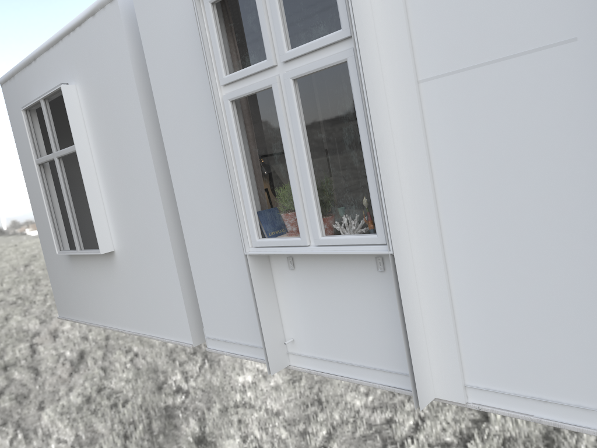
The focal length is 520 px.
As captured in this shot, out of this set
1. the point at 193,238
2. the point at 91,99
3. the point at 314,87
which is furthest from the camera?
the point at 91,99

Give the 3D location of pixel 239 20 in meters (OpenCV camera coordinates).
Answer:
(-0.33, -1.12, 2.86)

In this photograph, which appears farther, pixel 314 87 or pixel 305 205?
pixel 305 205

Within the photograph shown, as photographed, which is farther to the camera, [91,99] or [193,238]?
[91,99]

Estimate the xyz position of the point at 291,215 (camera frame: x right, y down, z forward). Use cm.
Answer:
(-4, -4, 291)

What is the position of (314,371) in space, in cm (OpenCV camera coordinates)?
(10, 93, 321)

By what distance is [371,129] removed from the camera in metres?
2.35

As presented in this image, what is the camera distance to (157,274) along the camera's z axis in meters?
4.33

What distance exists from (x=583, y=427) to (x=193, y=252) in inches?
106

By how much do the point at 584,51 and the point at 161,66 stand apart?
8.92ft

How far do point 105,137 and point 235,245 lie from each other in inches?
69.6

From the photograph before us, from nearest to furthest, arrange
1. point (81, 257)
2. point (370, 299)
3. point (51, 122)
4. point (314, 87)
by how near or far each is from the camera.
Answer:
point (314, 87) → point (370, 299) → point (51, 122) → point (81, 257)

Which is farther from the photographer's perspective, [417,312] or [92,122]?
[92,122]

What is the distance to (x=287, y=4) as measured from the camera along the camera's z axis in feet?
8.54

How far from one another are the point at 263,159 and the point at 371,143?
80 cm

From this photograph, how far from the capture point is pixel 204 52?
303cm

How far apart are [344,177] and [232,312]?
5.18ft

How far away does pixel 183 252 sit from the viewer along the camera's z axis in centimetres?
415

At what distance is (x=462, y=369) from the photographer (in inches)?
98.2

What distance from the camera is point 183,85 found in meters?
3.52

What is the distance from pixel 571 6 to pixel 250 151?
1.75 metres

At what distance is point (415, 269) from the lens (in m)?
2.52

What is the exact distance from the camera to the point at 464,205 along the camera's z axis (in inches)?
90.8
